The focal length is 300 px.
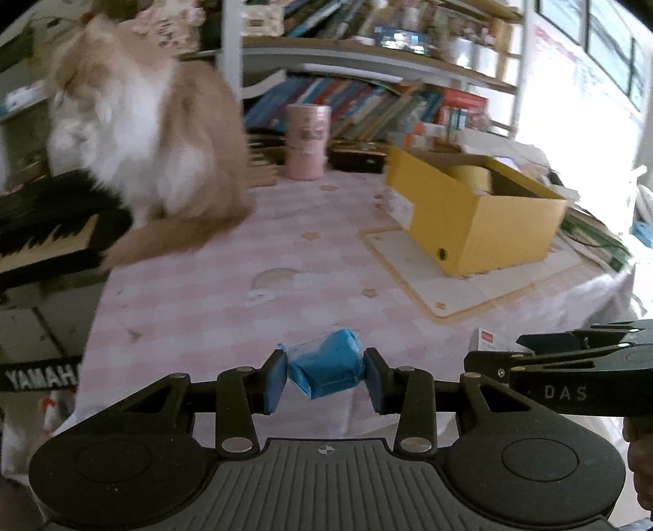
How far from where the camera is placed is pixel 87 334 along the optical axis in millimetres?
863

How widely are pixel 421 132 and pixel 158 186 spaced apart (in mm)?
765

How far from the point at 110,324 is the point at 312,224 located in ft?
1.059

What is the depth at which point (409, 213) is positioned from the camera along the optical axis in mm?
454

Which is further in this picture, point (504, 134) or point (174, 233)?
point (504, 134)

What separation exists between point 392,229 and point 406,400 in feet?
1.380

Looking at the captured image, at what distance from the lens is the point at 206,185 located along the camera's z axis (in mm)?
385

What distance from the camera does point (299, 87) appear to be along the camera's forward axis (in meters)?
0.689

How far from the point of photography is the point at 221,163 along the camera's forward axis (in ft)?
1.290

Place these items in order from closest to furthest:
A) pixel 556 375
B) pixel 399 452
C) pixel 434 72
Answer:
pixel 399 452
pixel 556 375
pixel 434 72

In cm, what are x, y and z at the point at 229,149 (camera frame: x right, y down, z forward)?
(-14.6, -19.4, 40.4)

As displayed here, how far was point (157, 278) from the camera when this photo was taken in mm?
346

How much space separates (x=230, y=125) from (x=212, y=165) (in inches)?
3.10

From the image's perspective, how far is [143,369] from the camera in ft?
0.787

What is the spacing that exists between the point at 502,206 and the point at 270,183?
440 millimetres

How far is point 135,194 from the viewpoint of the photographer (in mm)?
354

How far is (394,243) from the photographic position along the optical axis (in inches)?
17.29

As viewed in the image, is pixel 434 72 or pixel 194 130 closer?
pixel 194 130

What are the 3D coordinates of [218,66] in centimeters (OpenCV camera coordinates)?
(-26.2, -51.1, 55.8)

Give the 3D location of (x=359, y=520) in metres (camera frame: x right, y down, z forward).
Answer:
(0.005, 0.040, 0.040)

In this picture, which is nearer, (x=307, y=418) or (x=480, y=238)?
(x=307, y=418)

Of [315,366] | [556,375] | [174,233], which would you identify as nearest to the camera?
[556,375]

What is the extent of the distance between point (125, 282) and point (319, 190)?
1.308 feet
